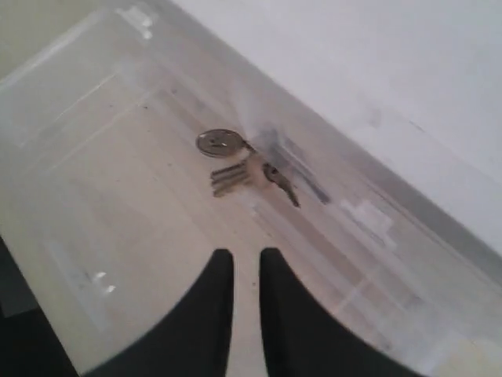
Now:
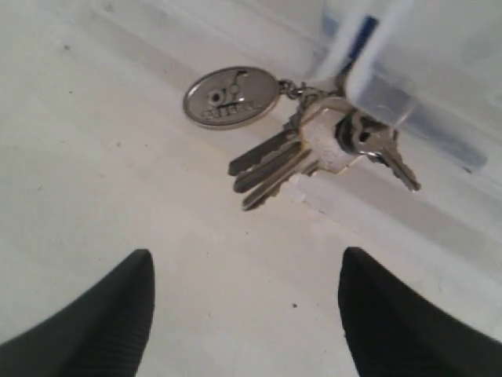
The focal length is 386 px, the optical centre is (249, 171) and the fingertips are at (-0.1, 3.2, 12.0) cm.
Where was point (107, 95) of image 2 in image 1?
[164, 136]
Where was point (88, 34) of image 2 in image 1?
[160, 103]
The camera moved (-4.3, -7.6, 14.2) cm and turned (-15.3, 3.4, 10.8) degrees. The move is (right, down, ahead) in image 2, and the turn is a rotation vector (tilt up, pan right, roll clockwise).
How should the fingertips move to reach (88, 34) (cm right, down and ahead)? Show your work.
Match in image 1: (160, 103)
Lens distortion: small
With the camera's turn undone = (160, 103) rotated by (15.3, -3.4, -10.8) degrees = (104, 10)
Shift in y = 10 - 34 = -24 px
Pixels from centre = 10 - 171 = -161 px
Depth = (focal length · move down - pixels from centre · move ahead) / shift = (386 · (-7.6) - (-161) · 14.2) / (-24) = (-2933.6 - (-2286.2)) / (-24) = -647.4 / (-24) = 27.0 cm
Right of the camera ≈ -11.2 cm
Down from the camera ≈ -9.4 cm
Offset = (right, down, depth) - fingertips = (-11.2, -9.4, 27.0) - (-0.1, 3.2, 12.0) = (-11.1, -12.6, 15.0) cm
Is that point where the fingertips would close? no
